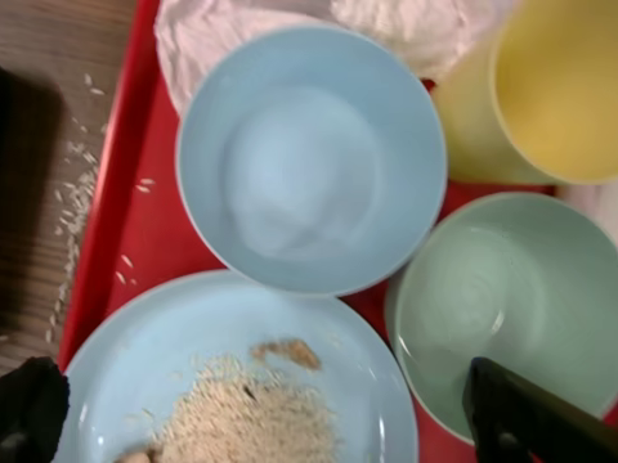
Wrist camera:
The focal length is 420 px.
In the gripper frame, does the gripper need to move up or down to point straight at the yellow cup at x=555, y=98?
up
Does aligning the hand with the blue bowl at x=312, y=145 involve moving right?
yes
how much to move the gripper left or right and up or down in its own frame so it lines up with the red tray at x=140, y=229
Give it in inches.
left by 2.6 in and down by 1.0 in
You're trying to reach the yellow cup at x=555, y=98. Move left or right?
right
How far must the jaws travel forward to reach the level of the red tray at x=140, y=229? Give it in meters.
about 0.129 m
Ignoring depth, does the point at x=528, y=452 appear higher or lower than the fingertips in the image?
lower
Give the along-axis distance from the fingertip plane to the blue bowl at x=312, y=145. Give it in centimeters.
about 15.4 cm
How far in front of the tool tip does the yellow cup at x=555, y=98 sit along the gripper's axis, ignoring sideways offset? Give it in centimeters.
about 14.1 cm
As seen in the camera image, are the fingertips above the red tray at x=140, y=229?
no
